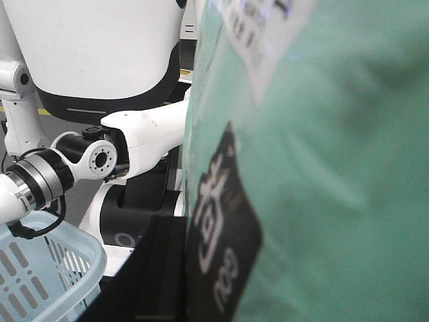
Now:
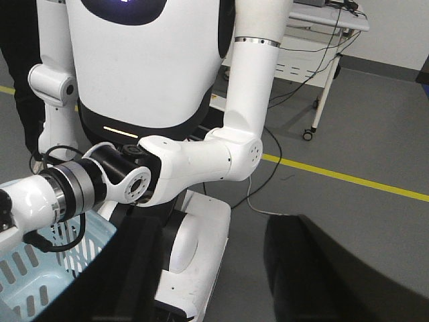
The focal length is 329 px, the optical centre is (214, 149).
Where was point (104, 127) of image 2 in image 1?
[67, 108]
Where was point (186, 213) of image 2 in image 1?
[180, 191]
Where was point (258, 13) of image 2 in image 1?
out of view
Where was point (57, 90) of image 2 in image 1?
[9, 81]
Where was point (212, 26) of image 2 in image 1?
out of view
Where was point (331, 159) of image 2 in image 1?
hidden
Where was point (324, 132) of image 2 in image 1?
hidden
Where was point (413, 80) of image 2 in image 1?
hidden
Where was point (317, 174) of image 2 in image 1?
hidden
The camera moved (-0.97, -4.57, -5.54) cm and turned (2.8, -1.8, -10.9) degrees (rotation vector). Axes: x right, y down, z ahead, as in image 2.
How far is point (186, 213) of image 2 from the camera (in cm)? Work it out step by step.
Match in image 1: (180, 191)
Lens distortion: small
Without the rotation = (180, 191) rotated by (-2.8, 1.8, 10.9) degrees = (181, 201)
Parallax in y = 201 − 213 = -12 px
Pixels from centre = 201 − 149 = 52 px
Depth = (focal length × move down − pixels from centre × move ahead) ÷ parallax = (329 × (-4.57) − 52 × (-5.54)) ÷ (-12) = (-1503.53 − (-288.08)) ÷ (-12) = -1215.45 ÷ (-12) = 101.3 cm
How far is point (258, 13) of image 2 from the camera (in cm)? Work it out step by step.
Match in image 1: out of view, so can't triangulate
Depth ≈ 54.9 cm
